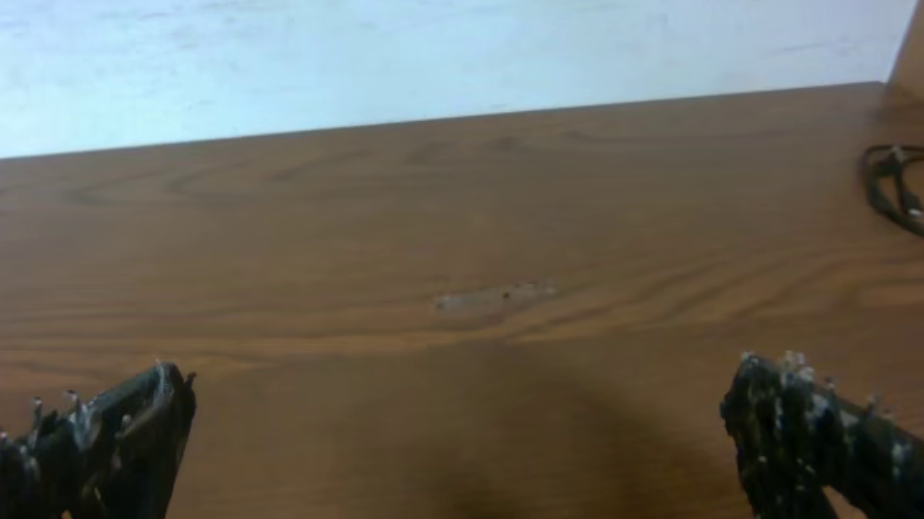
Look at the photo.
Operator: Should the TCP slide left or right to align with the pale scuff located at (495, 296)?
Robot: Right
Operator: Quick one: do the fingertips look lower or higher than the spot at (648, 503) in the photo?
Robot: Higher
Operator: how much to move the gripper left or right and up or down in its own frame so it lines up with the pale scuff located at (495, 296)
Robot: 3.0 cm to the right; 12.6 cm down
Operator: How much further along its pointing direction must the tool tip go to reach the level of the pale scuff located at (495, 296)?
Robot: 24.0 cm
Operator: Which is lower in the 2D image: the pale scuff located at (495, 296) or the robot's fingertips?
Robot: The robot's fingertips
